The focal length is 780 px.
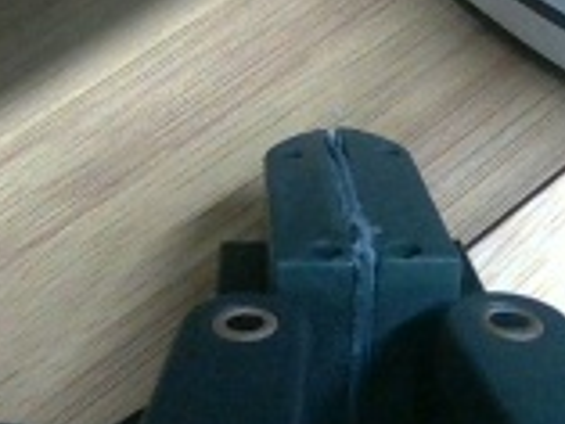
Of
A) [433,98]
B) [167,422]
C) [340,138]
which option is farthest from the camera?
[433,98]

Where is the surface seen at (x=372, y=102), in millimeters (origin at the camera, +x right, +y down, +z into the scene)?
(14, -17, 122)

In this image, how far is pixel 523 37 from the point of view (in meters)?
0.124

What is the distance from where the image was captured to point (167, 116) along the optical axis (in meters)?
0.124

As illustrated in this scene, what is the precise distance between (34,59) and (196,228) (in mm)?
45

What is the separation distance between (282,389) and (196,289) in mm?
50

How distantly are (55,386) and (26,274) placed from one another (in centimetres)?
1.8

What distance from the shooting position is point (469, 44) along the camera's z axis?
126mm

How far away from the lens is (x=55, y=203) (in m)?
0.119

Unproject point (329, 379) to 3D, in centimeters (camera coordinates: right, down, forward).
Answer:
(0.5, 1.7, 8.0)

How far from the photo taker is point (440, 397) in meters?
0.076

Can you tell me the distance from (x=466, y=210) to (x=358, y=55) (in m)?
0.032

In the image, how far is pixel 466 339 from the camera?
0.071 m

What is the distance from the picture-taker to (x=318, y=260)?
0.253ft

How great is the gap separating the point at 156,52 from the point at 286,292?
0.068 metres

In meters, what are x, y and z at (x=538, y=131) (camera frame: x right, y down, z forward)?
(0.038, -0.012, 0.117)

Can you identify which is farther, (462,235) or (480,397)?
(462,235)

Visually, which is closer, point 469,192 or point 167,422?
point 167,422

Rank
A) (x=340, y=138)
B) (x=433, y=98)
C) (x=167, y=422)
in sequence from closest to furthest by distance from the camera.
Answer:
(x=167, y=422), (x=340, y=138), (x=433, y=98)

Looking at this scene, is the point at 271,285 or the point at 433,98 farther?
the point at 433,98

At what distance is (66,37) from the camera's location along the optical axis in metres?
0.133

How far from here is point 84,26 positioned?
0.440ft

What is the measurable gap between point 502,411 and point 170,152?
0.073 m
